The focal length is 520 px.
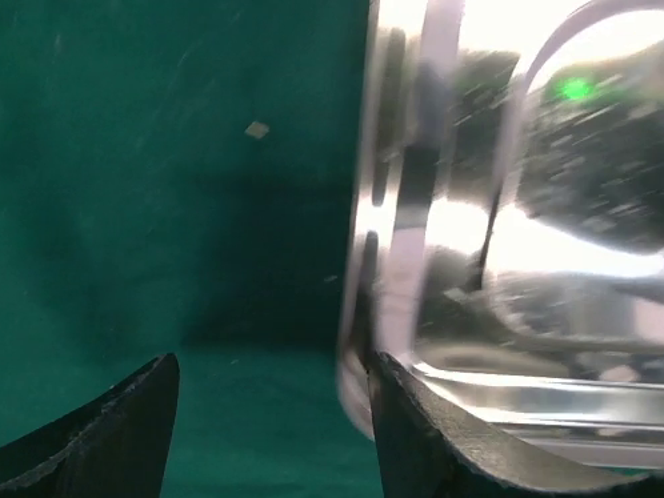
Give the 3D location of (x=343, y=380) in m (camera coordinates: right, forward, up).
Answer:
(0.003, 0.158, -0.040)

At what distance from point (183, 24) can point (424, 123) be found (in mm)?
60

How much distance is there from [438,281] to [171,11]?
0.094 metres

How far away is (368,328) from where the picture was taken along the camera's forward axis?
0.150m

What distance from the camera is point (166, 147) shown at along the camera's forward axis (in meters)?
0.128

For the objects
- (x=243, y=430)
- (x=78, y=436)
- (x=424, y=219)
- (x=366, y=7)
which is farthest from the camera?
(x=243, y=430)

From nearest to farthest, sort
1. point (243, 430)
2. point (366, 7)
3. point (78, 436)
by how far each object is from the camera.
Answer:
1. point (78, 436)
2. point (366, 7)
3. point (243, 430)

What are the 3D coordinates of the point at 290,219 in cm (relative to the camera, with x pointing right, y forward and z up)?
(-1.1, 13.6, 0.8)

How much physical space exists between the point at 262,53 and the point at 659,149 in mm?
98

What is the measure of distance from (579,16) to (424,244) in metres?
0.062

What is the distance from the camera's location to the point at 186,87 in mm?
122

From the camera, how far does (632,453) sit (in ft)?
0.567

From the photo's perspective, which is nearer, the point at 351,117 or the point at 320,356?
the point at 351,117

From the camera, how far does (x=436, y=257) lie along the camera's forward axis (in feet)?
0.466

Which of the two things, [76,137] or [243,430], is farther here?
[243,430]

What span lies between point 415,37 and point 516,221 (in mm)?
53

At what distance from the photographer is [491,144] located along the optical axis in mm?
130

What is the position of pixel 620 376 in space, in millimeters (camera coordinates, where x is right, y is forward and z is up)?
(87, 159, -39)

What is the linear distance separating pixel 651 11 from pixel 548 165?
38mm

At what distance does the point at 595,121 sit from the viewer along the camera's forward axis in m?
0.128

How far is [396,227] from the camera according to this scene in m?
0.138

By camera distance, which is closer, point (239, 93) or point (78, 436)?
point (78, 436)

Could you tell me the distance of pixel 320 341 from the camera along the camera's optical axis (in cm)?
15.2
